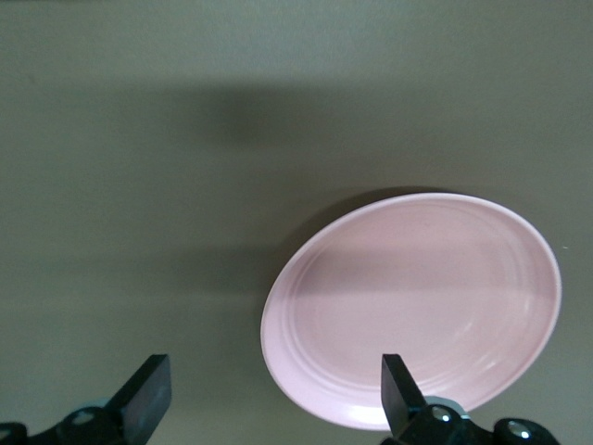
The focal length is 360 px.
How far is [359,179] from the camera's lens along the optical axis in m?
0.216

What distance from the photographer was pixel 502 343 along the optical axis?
0.864 feet

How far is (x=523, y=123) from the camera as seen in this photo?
20.6 cm

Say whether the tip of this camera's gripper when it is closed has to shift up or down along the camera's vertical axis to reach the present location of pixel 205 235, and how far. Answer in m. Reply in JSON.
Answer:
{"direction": "up", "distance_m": 0.056}

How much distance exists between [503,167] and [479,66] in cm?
6.3

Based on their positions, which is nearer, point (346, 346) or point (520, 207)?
point (520, 207)

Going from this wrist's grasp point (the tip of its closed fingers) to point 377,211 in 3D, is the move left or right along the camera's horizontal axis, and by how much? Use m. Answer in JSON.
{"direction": "right", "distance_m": 0.057}

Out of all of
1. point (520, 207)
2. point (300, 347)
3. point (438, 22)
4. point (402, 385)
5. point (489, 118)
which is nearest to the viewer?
point (402, 385)

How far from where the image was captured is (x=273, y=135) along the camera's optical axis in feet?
0.661

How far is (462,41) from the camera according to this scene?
18.5cm

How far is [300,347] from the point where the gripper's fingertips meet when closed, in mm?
102

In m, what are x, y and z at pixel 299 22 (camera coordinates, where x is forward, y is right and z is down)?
(0.178, 0.000, -0.101)

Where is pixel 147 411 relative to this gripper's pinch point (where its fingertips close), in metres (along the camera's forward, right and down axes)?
(-0.036, -0.044, 0.004)

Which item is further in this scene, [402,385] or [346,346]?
[346,346]

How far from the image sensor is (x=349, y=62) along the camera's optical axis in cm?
18.7

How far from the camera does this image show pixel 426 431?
0.315 feet

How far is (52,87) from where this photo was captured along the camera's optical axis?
7.26 inches

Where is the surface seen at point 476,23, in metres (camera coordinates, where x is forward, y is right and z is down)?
(0.182, 0.091, -0.104)

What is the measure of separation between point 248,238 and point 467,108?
150mm

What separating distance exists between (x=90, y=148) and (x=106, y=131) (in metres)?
0.015

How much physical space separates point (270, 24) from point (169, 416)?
0.302m

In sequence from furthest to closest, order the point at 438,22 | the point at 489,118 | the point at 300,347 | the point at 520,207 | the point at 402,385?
the point at 300,347 > the point at 520,207 > the point at 489,118 > the point at 438,22 > the point at 402,385

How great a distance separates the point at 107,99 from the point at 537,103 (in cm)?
23.7

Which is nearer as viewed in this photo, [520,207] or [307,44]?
[307,44]

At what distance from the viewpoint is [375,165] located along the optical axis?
213 mm

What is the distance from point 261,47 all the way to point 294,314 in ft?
0.548

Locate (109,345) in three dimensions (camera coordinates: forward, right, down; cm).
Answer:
(26.2, -13.9, 8.7)
